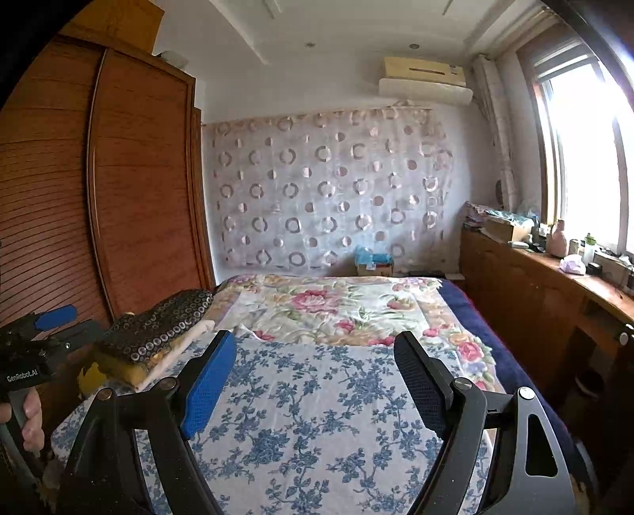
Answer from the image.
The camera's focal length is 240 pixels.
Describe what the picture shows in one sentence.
A bedroom with a bed covered in floral fabrics, a large wooden wardrobe on the left, and a wooden desk beneath a bright window on the right, seen past the black jaws of a gripper.

Along the viewing direction, how far away is the spot at (193, 275), in metres? Roughly is fine. Format: JSON
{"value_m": 1.3}

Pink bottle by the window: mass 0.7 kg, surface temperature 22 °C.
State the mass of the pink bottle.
0.7 kg

Which of the blue-flowered sheet seen at (317, 416) and the spot at (180, 253) is at the front, depth-wise? Format: JSON
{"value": "blue-flowered sheet seen at (317, 416)"}

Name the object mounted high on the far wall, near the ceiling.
It is an air conditioner.

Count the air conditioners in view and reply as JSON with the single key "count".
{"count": 1}

